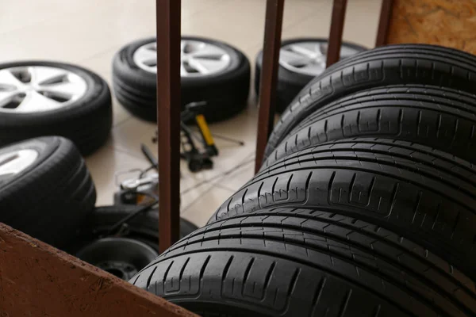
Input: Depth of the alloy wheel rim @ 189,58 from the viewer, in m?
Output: Around 4.074 metres
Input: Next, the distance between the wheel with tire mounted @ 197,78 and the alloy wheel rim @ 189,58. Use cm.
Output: Around 27.2 centimetres
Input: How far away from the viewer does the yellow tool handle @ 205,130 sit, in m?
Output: Around 3.801 metres
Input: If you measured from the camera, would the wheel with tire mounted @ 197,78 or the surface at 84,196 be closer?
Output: The surface at 84,196
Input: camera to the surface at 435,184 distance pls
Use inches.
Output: Around 92.6 inches
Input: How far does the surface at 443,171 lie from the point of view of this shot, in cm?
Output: Around 239.6 centimetres
